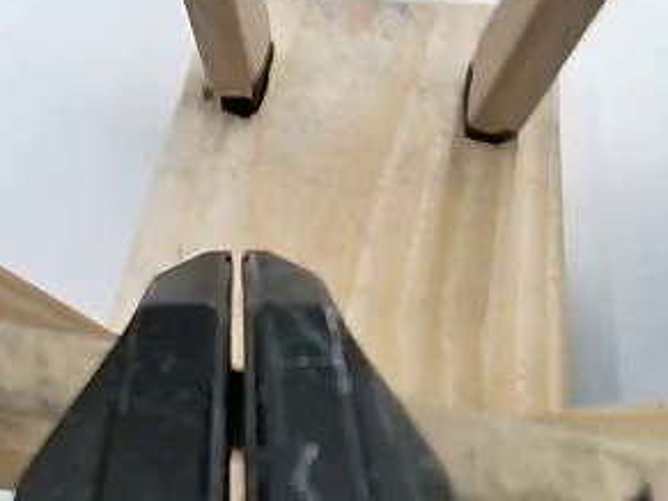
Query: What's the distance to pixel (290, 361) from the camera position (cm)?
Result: 6.9
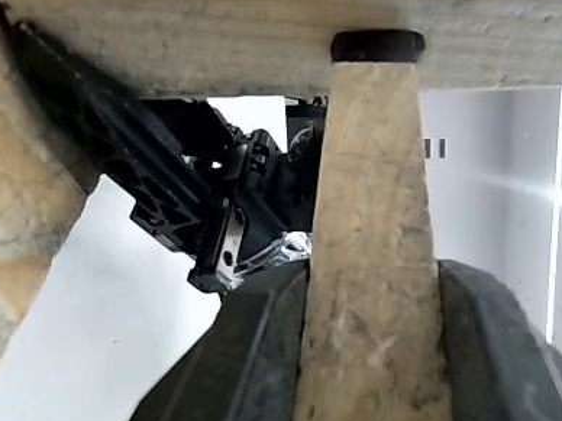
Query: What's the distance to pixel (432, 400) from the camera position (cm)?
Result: 7.3
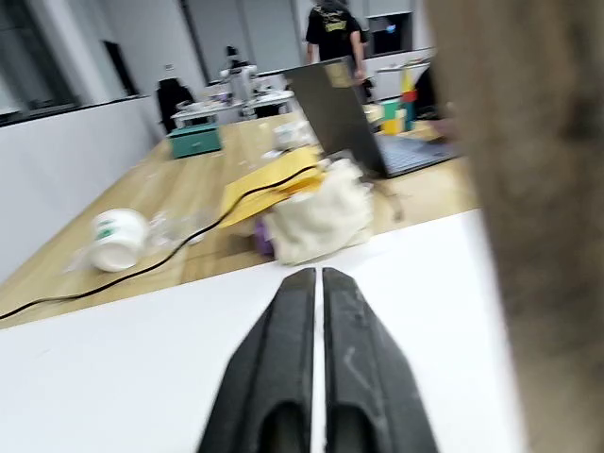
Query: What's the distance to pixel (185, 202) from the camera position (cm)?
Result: 61.1
